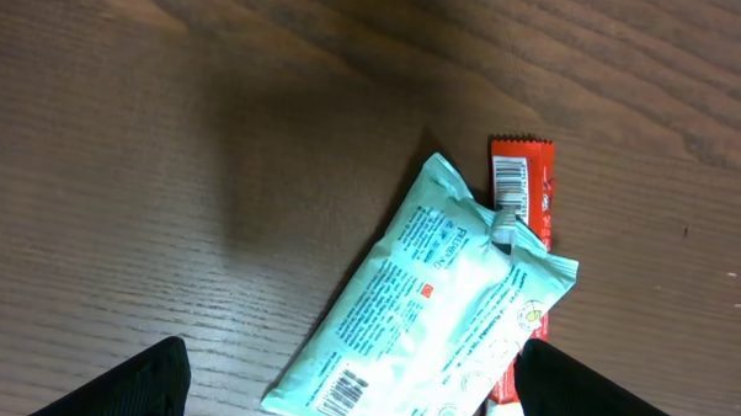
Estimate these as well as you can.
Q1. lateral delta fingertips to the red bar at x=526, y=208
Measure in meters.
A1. It's 0.079 m to the right.

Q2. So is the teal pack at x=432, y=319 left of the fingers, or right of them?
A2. I'd say right.

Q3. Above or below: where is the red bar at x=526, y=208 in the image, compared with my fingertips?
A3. In the image, the red bar at x=526, y=208 is above the fingertips.

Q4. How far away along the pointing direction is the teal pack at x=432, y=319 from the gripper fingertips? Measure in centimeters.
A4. 5.8 cm from the fingertips.

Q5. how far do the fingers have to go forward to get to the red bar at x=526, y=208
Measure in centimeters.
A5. About 9.1 cm, forward only.

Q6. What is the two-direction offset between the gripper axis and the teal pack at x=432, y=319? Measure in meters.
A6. It's 0.034 m to the right and 0.036 m down in the gripper's frame.

